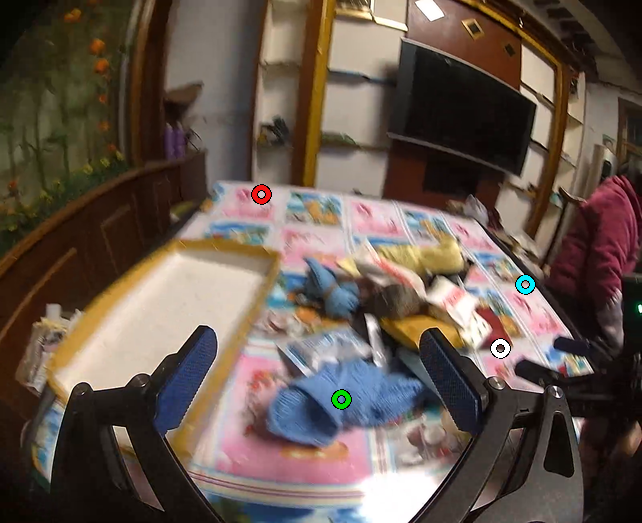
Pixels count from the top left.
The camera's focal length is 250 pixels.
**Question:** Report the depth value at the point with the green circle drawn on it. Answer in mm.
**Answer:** 166 mm.

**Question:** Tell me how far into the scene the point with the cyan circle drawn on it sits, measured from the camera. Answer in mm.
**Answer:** 408 mm.

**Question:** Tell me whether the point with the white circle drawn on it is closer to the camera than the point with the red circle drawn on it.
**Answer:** Yes.

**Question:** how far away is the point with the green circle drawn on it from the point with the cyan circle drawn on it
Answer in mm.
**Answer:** 511 mm.

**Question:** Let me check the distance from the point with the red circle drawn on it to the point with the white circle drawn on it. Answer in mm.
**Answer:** 570 mm.

